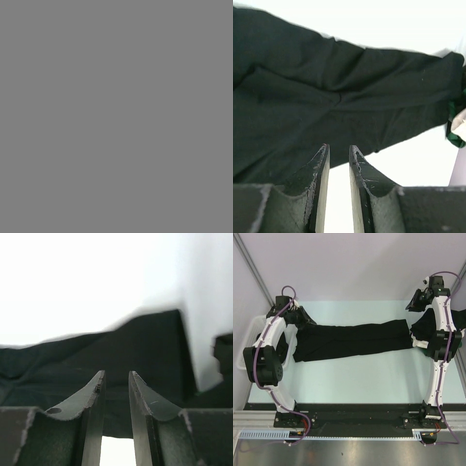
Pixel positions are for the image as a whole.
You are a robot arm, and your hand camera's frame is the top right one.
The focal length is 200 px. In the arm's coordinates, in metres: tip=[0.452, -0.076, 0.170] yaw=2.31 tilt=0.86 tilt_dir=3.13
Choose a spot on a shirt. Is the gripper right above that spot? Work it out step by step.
Shirt: pixel (277, 103)
Where the gripper would land: (273, 116)
Offset right in the image ≈ 0.006 m
Offset up in the image ≈ 0.016 m
Image right, in the arm's axes = (cos(yaw), sin(yaw)) = (cos(2.31), sin(2.31)) = (-0.674, 0.739)
Image up, in the arm's axes = (-sin(yaw), cos(yaw)) = (-0.739, -0.674)
Move = offset right × image right + offset up × image up = 0.006 × (-0.674, 0.739) + 0.016 × (-0.739, -0.674) = (-0.016, -0.006) m
New position = tip + move = (0.452, -0.076) + (-0.016, -0.006) = (0.436, -0.082) m
Distance to move = √((-0.016)² + (-0.006)²) = 0.017 m
Lined up (within 0.02 m)? 0.017 < 0.02, so yes
